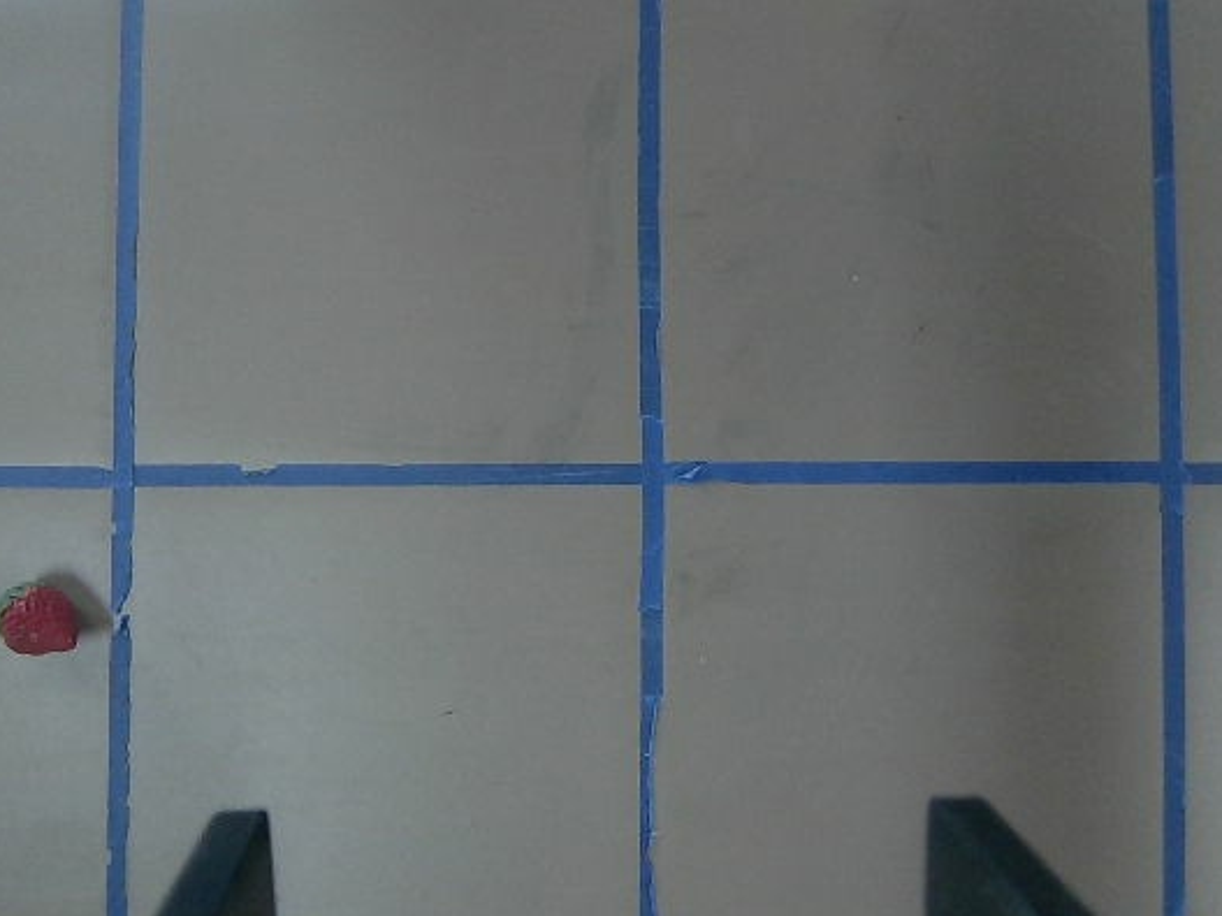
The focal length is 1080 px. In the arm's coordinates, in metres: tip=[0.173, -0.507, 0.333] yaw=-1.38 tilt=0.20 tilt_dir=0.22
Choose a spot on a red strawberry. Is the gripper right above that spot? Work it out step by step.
Red strawberry: pixel (35, 613)
Going straight down, the gripper lands at: (552, 634)
Gap right in the image ≈ -0.224 m
Gap up in the image ≈ 0.015 m
Image right, in the arm's axes = (cos(yaw), sin(yaw)) = (cos(-1.38), sin(-1.38)) = (0.190, -0.982)
Image up, in the arm's axes = (-sin(yaw), cos(yaw)) = (0.982, 0.190)
Move = gap right × image right + gap up × image up = -0.224 × (0.190, -0.982) + 0.015 × (0.982, 0.190) = (-0.028, 0.223) m
Target = tip + move = (0.173, -0.507) + (-0.028, 0.223) = (0.145, -0.284) m
Length of the move = √((-0.028)² + 0.223²) = 0.225 m
Lined up (within 0.02 m)? 0.225 ≥ 0.02, so no
